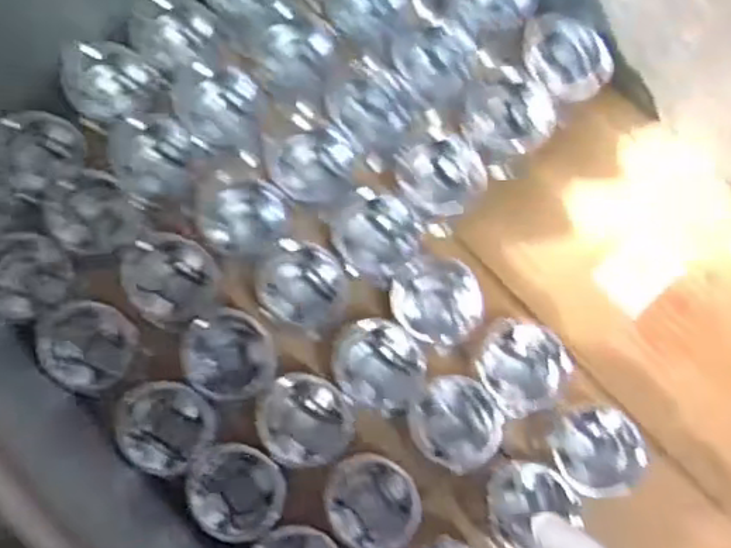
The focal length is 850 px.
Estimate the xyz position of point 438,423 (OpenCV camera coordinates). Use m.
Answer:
(0.075, 0.155, 0.874)

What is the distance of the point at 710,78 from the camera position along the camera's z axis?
88.5 centimetres

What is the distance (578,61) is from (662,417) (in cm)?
41.8

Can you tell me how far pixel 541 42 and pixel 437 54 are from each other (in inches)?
4.82

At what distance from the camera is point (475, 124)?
95.9 centimetres

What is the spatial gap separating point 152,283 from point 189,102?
0.215m

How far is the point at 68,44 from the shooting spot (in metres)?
0.898

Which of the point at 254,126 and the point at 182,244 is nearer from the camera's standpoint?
the point at 182,244

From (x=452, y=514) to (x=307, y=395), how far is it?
0.690 ft

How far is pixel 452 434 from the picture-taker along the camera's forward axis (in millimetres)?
867

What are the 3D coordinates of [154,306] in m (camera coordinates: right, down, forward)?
(-0.223, 0.034, 0.885)

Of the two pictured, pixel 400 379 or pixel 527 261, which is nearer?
pixel 400 379

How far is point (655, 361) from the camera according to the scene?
3.213 ft

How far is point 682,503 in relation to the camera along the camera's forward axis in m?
0.949

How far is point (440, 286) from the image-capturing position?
929 millimetres

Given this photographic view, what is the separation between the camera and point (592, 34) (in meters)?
0.957

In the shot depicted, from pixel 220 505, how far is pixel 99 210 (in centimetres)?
35.3

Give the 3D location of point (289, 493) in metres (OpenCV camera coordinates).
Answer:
(-0.074, 0.213, 0.812)

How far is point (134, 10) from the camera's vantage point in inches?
36.64

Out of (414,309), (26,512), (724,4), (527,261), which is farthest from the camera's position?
(527,261)

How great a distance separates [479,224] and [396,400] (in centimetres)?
30.2

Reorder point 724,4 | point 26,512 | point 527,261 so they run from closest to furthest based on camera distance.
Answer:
1. point 26,512
2. point 724,4
3. point 527,261
